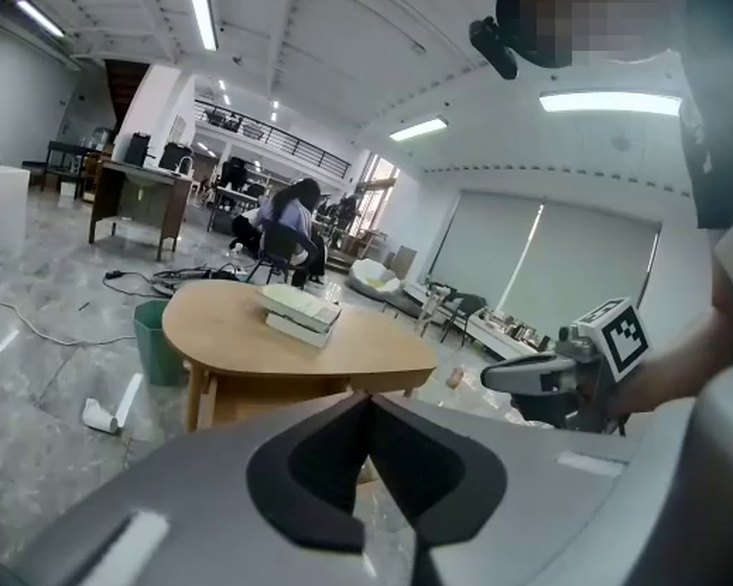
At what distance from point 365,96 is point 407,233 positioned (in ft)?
9.947

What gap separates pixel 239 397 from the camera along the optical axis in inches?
17.09

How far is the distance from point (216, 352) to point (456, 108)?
343.5 cm

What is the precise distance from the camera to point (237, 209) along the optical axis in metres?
3.399

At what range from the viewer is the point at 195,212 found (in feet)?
10.274

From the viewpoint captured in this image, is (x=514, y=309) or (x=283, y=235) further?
(x=514, y=309)

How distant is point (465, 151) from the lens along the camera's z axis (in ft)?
10.264

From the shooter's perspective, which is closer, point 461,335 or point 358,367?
point 358,367

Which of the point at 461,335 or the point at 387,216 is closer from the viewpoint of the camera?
the point at 461,335

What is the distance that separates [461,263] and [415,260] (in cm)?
103.8

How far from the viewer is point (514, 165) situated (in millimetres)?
2774

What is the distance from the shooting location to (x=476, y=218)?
146.40 inches

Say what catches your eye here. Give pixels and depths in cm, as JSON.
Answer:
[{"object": "table", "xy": [362, 346], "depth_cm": 70.8}]

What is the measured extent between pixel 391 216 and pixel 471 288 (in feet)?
9.797

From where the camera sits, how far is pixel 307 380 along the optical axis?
1.866ft

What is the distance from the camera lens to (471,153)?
10.135 feet

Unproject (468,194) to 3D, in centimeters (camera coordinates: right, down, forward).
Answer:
(210.4, -204.4, 393.3)

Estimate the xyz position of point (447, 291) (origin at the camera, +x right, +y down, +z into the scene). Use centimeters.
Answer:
(61.3, -1.0, 156.7)
